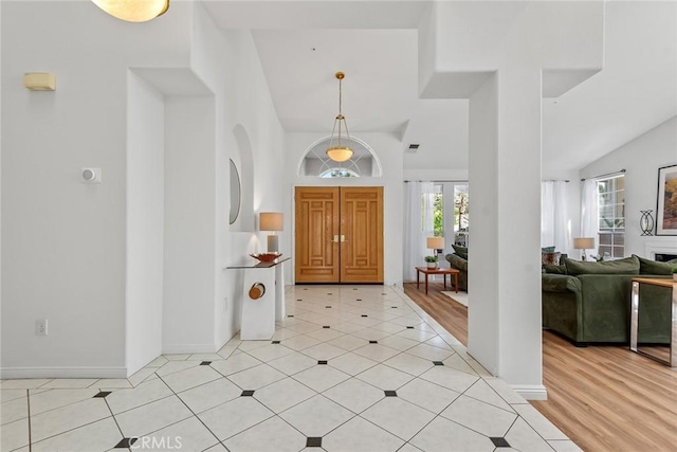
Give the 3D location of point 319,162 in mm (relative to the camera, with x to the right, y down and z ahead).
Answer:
(-433, -1483, 7289)

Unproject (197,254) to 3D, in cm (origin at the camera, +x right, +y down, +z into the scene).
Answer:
(-137, 28, 304)

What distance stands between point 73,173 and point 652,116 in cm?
969

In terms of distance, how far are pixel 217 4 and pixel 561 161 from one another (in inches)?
354

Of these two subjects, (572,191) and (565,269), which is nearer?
(565,269)

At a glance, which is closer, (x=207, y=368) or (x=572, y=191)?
(x=207, y=368)

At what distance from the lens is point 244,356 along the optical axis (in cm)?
298

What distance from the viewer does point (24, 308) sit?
251 cm

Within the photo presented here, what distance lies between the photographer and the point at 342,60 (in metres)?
4.92

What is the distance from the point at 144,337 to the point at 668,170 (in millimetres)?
9655

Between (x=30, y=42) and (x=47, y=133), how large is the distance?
29.3 inches

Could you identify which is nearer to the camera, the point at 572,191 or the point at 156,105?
the point at 156,105

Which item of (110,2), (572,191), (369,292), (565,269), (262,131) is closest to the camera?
(110,2)

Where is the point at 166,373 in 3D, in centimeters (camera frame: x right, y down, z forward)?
(-144, 123, 262)

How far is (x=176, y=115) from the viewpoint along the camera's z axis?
304cm

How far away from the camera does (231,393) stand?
7.51 feet

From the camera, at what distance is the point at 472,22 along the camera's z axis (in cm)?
250

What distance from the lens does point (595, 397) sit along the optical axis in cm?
257

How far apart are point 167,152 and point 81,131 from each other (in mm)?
655

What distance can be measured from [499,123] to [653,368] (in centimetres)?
295

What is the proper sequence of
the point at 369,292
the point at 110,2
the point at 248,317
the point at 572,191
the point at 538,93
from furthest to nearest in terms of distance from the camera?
the point at 572,191 > the point at 369,292 > the point at 248,317 > the point at 538,93 > the point at 110,2

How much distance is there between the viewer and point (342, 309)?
485cm

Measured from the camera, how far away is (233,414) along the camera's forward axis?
202 centimetres
